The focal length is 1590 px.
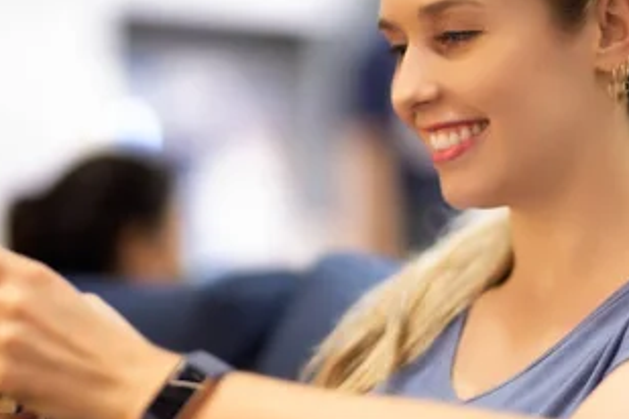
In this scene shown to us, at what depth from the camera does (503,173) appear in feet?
4.24

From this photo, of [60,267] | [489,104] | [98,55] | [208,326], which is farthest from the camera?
[98,55]

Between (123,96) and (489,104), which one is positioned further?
(123,96)

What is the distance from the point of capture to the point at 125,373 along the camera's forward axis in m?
1.00

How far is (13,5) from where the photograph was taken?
275 inches

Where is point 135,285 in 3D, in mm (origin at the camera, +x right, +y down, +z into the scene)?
(-257, 109, 2292)

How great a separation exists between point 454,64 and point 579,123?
12cm

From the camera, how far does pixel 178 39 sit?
7.31 metres

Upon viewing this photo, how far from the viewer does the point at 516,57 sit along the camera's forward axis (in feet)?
4.13

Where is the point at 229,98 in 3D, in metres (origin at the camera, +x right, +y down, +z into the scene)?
(-0.40, -0.52, 7.50)

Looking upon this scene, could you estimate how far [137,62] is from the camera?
724 cm

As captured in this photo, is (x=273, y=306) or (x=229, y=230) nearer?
(x=273, y=306)

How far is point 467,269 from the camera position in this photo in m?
1.52

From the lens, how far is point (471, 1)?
4.10 feet

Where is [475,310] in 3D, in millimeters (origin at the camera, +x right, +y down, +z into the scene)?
(150, 94, 1475)

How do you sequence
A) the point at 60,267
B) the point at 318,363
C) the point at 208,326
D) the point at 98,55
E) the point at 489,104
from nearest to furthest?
the point at 489,104
the point at 318,363
the point at 208,326
the point at 60,267
the point at 98,55

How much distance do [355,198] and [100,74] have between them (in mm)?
2253

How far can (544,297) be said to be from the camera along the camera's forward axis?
1.38 metres

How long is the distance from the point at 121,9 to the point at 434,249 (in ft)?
18.9

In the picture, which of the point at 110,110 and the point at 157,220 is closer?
the point at 157,220

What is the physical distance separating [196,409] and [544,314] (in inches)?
18.3

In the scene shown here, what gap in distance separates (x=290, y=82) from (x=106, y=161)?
4618mm

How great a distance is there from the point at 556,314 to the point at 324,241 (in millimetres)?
6236
